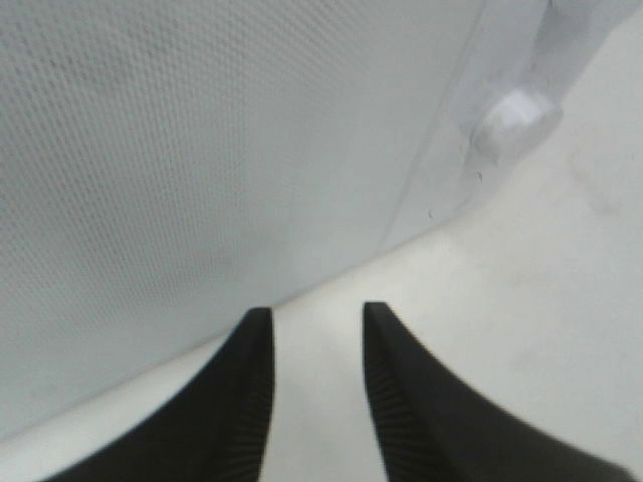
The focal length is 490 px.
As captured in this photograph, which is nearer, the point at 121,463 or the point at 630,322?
the point at 121,463

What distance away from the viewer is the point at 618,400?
252 mm

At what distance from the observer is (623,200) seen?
0.995ft

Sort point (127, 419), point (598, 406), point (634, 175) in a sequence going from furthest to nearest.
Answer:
point (634, 175), point (598, 406), point (127, 419)

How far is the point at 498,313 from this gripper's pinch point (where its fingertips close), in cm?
18.3

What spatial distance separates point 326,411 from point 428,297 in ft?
0.272

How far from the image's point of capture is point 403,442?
0.265 ft

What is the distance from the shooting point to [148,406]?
0.232 meters

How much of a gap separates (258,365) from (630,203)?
0.289m

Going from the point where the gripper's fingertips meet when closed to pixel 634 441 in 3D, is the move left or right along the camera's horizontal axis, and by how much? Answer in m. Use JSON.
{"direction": "right", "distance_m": 0.153}

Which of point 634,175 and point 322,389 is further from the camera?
point 634,175

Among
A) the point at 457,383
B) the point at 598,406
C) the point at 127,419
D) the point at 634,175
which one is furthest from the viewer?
the point at 634,175

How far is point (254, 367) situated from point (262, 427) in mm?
18

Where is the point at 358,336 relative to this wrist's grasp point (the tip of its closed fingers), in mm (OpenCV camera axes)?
(21, 32, 145)

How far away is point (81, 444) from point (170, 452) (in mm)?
189

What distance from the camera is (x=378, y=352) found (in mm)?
99

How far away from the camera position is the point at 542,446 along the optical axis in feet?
0.209

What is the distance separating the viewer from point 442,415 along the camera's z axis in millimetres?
73

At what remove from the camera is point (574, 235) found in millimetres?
295

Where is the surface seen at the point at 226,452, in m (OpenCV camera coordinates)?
(-0.013, 0.031, 0.067)

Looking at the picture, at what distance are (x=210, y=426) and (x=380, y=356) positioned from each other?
0.123 ft

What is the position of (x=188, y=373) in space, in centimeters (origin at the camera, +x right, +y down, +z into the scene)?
(-6.4, 7.5, 24.2)

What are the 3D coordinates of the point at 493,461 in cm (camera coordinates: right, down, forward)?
(2.1, 2.9, 6.0)

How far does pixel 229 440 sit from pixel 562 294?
256 millimetres

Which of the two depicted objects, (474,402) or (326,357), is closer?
(474,402)

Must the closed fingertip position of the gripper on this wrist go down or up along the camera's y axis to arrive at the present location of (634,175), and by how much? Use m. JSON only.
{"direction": "up", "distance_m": 0.059}

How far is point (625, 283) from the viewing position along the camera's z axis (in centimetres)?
28.0
